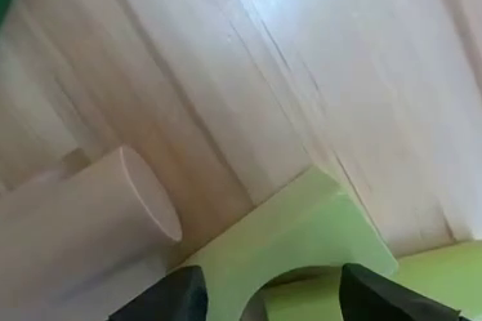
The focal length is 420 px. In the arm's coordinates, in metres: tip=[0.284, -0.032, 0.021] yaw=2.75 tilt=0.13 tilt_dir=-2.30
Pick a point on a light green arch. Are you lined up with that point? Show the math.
Light green arch: pixel (285, 257)
Going straight down, the gripper lands at: (276, 281)
Error right in the picture ≈ 0.002 m
Error up in the picture ≈ 0.007 m
Picture right, in the arm's axes = (cos(yaw), sin(yaw)) = (cos(2.75), sin(2.75)) = (-0.924, 0.382)
Picture up, in the arm's axes = (-sin(yaw), cos(yaw)) = (-0.382, -0.924)
Move = error right * picture right + error up * picture up = 0.002 * (-0.924, 0.382) + 0.007 * (-0.382, -0.924) = (-0.005, -0.006) m
New position = tip + move = (0.284, -0.032) + (-0.005, -0.006) = (0.279, -0.038) m
Length of the move = sqrt((-0.005)^2 + (-0.006)^2) = 0.008 m
Lined up (within 0.02 m)? 0.008 < 0.02, so yes
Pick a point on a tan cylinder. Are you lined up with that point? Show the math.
Tan cylinder: pixel (47, 241)
Going straight down, the gripper lands at: (276, 281)
Error right in the picture ≈ -0.059 m
Error up in the picture ≈ 0.011 m
Picture right, in the arm's axes = (cos(yaw), sin(yaw)) = (cos(2.75), sin(2.75)) = (-0.924, 0.382)
Picture up, in the arm's axes = (-sin(yaw), cos(yaw)) = (-0.382, -0.924)
Move = error right * picture right + error up * picture up = -0.059 * (-0.924, 0.382) + 0.011 * (-0.382, -0.924) = (0.050, -0.033) m
New position = tip + move = (0.284, -0.032) + (0.050, -0.033) = (0.334, -0.065) m
Length of the move = sqrt(0.050^2 + (-0.033)^2) = 0.060 m
Lined up (within 0.02 m)? 0.060 >= 0.02, so no
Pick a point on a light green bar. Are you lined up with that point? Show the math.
Light green bar: pixel (460, 279)
Going straight down, the gripper lands at: (276, 281)
Error right in the picture ≈ 0.060 m
Error up in the picture ≈ -0.007 m
Picture right, in the arm's axes = (cos(yaw), sin(yaw)) = (cos(2.75), sin(2.75)) = (-0.924, 0.382)
Picture up, in the arm's axes = (-sin(yaw), cos(yaw)) = (-0.382, -0.924)
Move = error right * picture right + error up * picture up = 0.060 * (-0.924, 0.382) + (-0.007) * (-0.382, -0.924) = (-0.053, 0.029) m
New position = tip + move = (0.284, -0.032) + (-0.053, 0.029) = (0.231, -0.003) m
Length of the move = sqrt((-0.053)^2 + 0.029^2) = 0.060 m
Lined up (within 0.02 m)? 0.060 >= 0.02, so no
